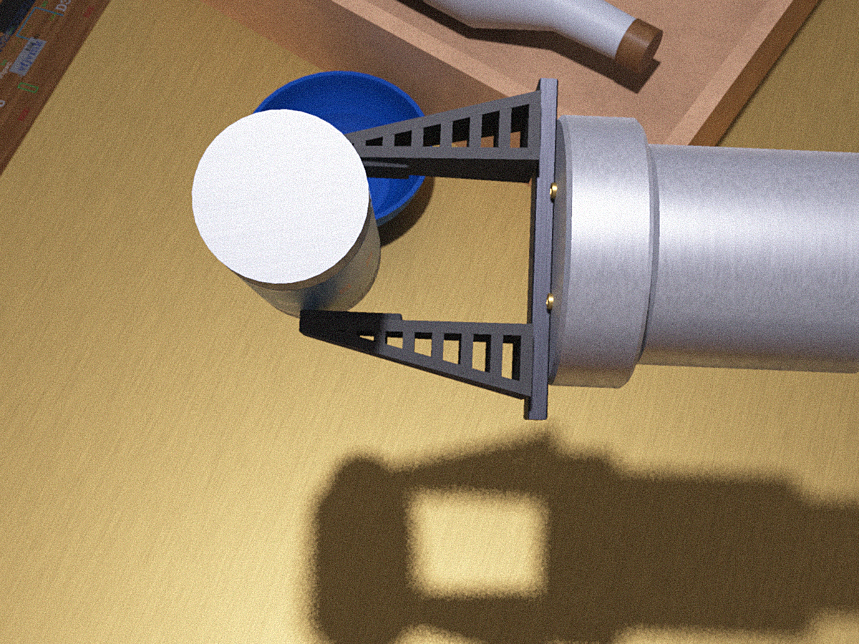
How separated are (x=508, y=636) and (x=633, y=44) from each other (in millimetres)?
366

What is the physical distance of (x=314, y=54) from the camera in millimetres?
781

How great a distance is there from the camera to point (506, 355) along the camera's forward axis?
69.2cm

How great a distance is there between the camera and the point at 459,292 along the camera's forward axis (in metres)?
0.712

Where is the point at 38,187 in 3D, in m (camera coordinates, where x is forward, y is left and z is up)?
(0.746, 0.247, 0.085)

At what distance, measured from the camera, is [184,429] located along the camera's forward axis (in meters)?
0.670

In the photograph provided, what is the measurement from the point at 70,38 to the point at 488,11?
3.724 feet

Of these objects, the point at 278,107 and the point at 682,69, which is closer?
the point at 278,107

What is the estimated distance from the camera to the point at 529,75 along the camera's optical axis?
784 millimetres

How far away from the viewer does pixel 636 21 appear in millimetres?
738

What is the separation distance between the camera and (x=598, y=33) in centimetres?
74.1

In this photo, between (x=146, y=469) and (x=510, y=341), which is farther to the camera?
(x=146, y=469)

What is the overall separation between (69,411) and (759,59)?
0.464m

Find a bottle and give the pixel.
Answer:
(289, 211)

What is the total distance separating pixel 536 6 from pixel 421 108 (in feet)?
0.318

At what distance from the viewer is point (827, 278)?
0.335m

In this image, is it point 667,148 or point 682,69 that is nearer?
point 667,148

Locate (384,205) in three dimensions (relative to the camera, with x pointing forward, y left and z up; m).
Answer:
(0.732, 0.028, 0.072)
